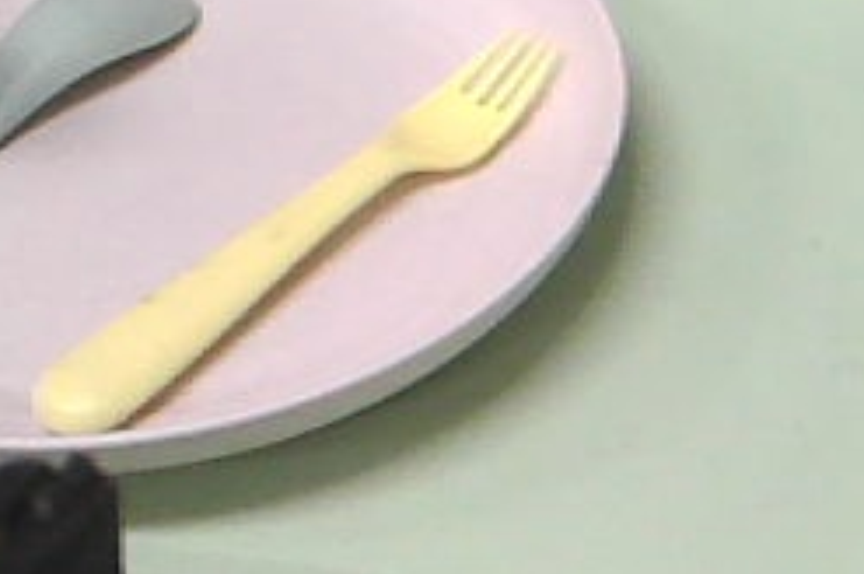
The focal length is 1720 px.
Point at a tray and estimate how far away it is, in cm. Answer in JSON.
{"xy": [676, 481], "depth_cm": 35.8}
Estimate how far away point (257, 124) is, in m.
0.446
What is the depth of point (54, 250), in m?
0.409
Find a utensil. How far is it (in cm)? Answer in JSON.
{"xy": [92, 19], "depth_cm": 45.7}
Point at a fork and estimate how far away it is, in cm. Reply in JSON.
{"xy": [456, 124], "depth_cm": 44.2}
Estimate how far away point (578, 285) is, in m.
0.404
